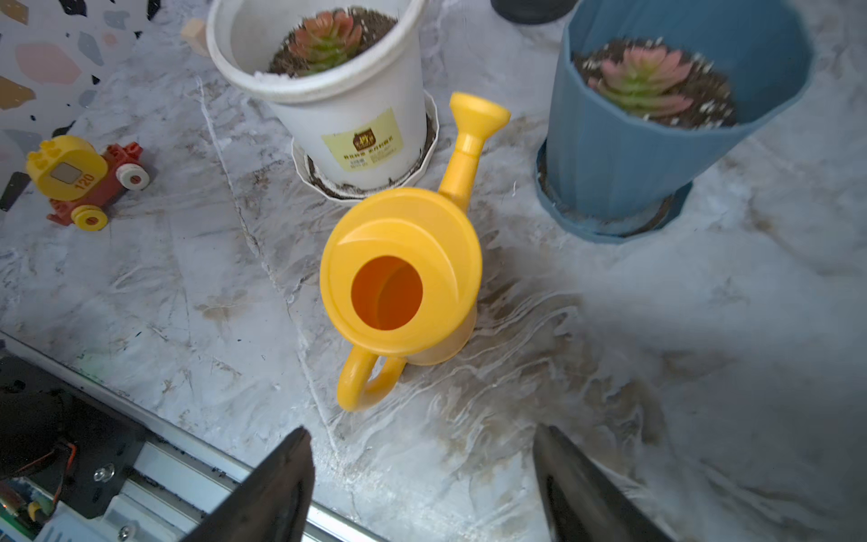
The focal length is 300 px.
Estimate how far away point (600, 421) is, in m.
0.237
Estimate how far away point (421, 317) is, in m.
0.162
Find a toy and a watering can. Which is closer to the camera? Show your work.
Toy: pixel (79, 183), depth ~ 33.7 cm
Watering can: pixel (422, 226), depth ~ 17.4 cm
Depths: 17.4 < 33.7
Answer: watering can
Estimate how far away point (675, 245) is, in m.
0.272
